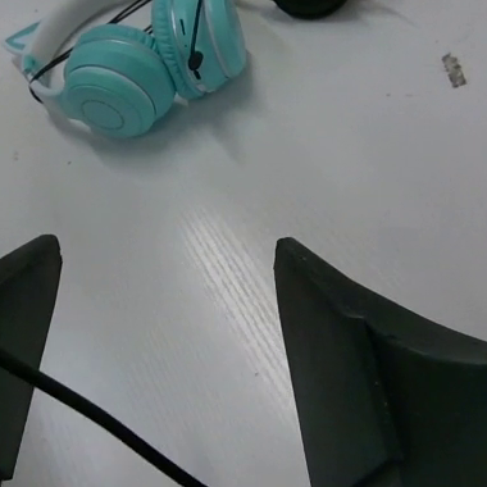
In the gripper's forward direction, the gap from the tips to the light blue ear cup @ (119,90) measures 180 mm.
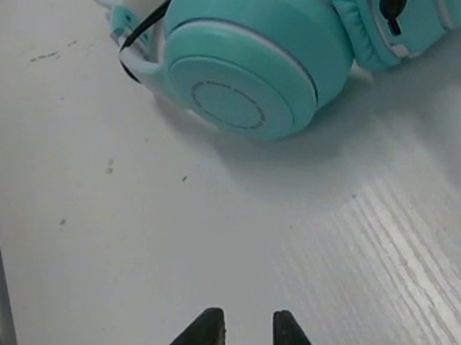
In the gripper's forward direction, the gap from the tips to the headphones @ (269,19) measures 108 mm.
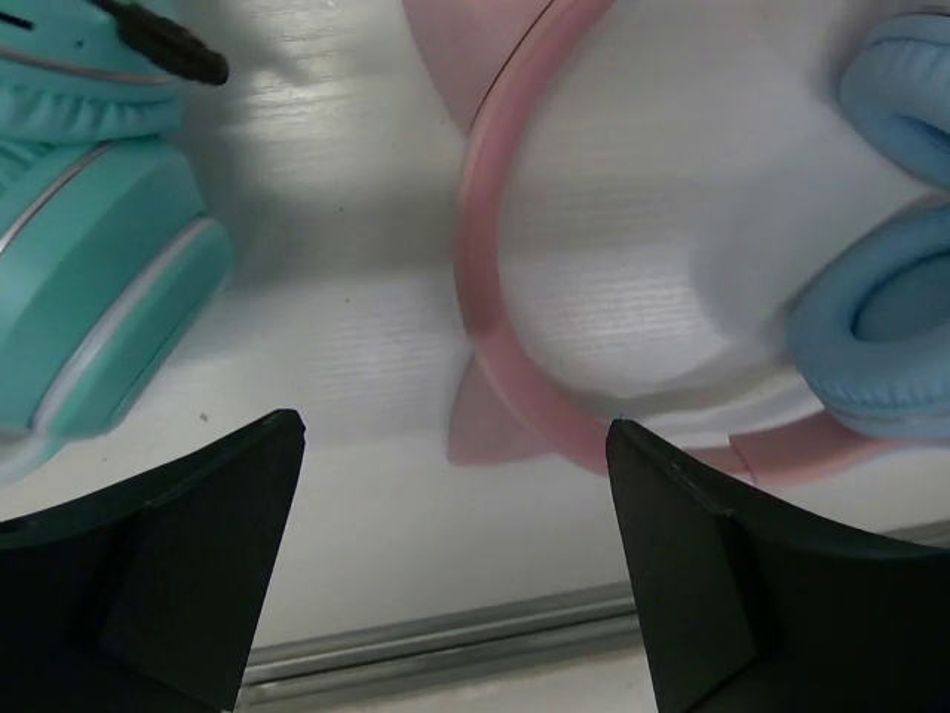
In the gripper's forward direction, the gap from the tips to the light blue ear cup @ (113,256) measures 9 mm.
